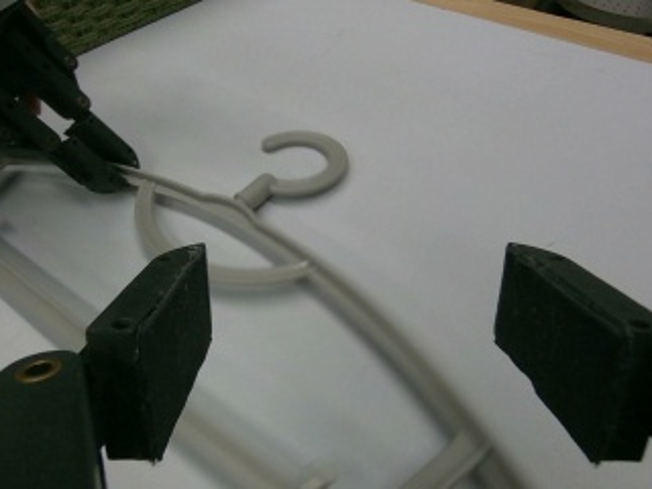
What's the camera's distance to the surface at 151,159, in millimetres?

It's roughly 285 millimetres from the lens.

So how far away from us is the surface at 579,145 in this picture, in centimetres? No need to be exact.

Maybe 28 centimetres.

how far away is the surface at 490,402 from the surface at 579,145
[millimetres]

Looks like 186 millimetres.

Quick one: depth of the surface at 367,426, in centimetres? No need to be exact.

Roughly 17 centimetres from the viewpoint.

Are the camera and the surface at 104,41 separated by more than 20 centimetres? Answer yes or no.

yes

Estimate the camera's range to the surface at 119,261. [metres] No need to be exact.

Looks like 0.23 metres.

